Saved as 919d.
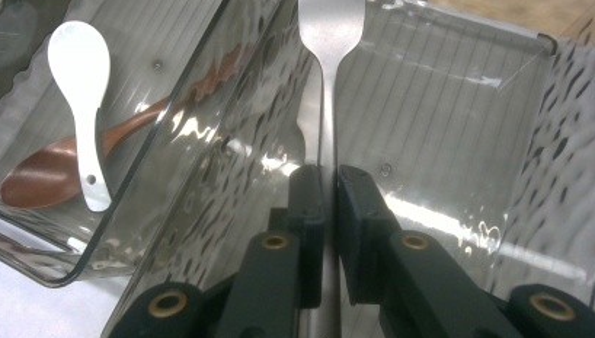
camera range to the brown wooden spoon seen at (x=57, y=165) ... 7.7 inches
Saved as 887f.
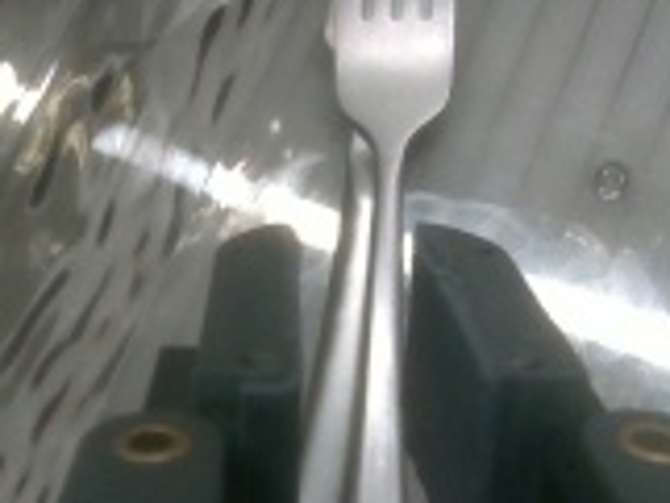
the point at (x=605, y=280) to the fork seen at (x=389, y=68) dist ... 2.3 inches
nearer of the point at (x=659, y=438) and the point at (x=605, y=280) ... the point at (x=659, y=438)
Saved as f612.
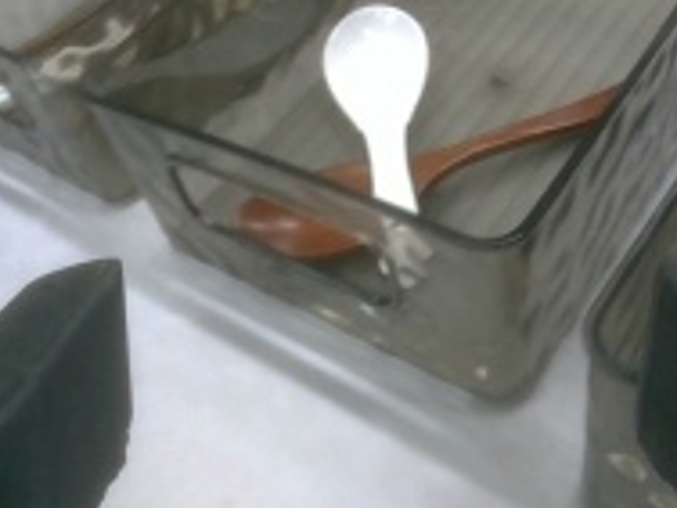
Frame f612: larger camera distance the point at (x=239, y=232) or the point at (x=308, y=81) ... the point at (x=308, y=81)
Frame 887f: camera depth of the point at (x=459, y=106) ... 7.3 inches
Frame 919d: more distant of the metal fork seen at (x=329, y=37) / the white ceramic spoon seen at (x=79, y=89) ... the white ceramic spoon
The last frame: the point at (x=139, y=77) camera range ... 11.5 inches
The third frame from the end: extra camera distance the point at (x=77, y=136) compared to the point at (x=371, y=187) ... 4.5 inches
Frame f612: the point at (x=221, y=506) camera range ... 9.0 inches
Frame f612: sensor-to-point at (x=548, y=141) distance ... 11.5 inches
